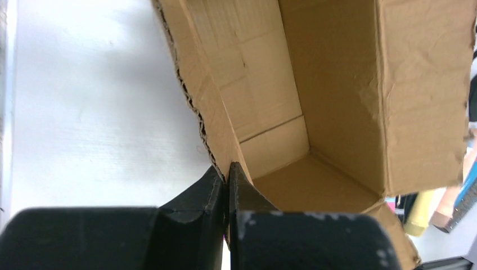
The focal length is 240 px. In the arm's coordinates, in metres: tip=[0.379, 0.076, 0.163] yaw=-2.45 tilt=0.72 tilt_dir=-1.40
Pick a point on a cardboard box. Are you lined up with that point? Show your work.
Cardboard box: pixel (325, 81)
Where the gripper would land if lowered straight down: (181, 118)
Error right in the picture: about 0.138 m
Error up in the picture: about 0.046 m
Picture right, in the arm's axes = (cos(yaw), sin(yaw)) = (cos(-2.45), sin(-2.45)) = (-0.770, -0.638)
Picture up, in the arm's axes = (-sin(yaw), cos(yaw)) = (0.638, -0.770)
Move = error right * picture right + error up * picture up = 0.138 * (-0.770, -0.638) + 0.046 * (0.638, -0.770) = (-0.077, -0.123) m
Goal = tip + move = (0.379, 0.076) + (-0.077, -0.123) = (0.302, -0.047) m
Distance to move = sqrt((-0.077)^2 + (-0.123)^2) = 0.145 m
Lined up (within 0.02 m)? 0.145 >= 0.02, so no
